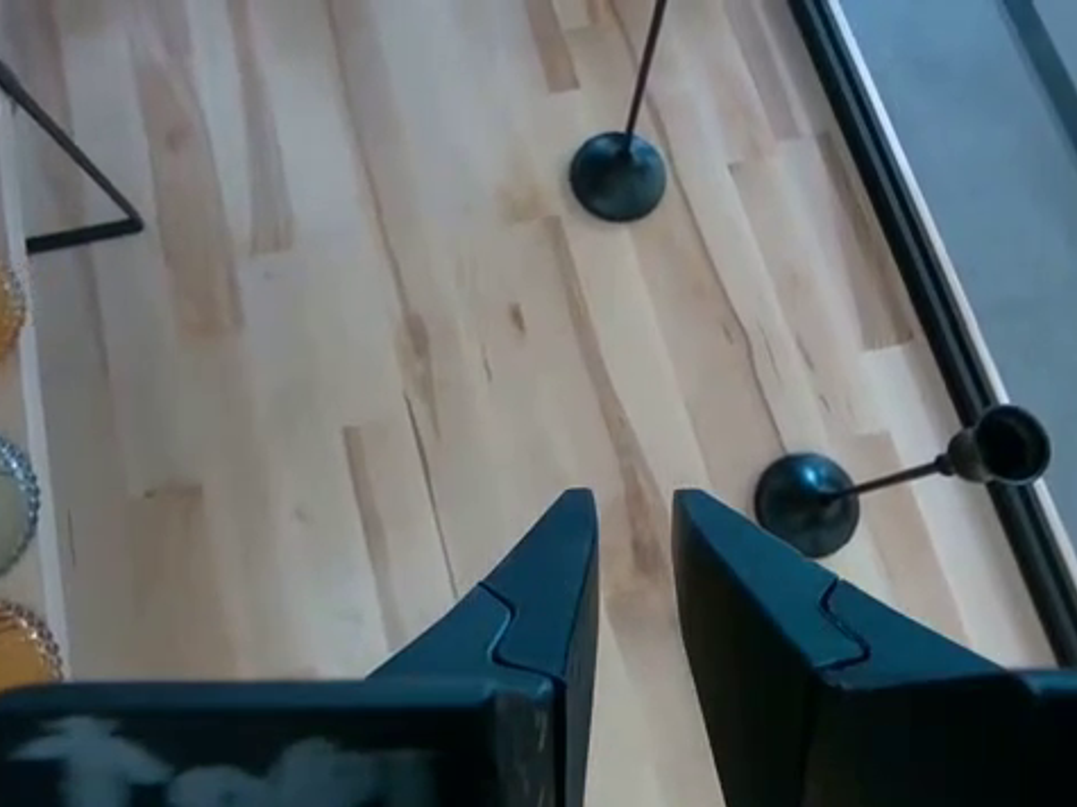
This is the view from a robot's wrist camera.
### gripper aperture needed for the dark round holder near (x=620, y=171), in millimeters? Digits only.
67

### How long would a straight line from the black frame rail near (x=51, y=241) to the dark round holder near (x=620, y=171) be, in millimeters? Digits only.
379

